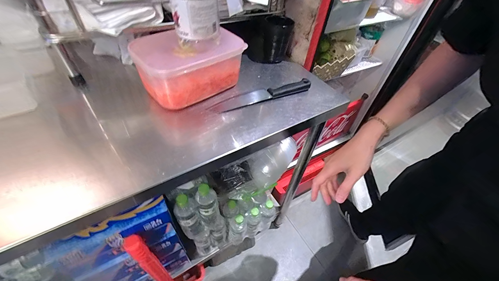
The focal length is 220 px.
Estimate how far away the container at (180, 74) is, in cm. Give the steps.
Opposite edges: (128, 47), (247, 47)
True size across the view ≈ 27.3 cm
Size in the image = 247 − 128 = 119 px
Distance = focal length × true size ÷ size in the image = 220 × 27.3 ÷ 119 = 50.5 cm
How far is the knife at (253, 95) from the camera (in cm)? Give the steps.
Opposite edges: (208, 109), (311, 82)
True size across the view ≈ 25.4 cm
Size in the image = √((311 − 208)² + (109 − 82)²) = 106 px
Distance = focal length × true size ÷ size in the image = 220 × 25.4 ÷ 106 = 52.7 cm
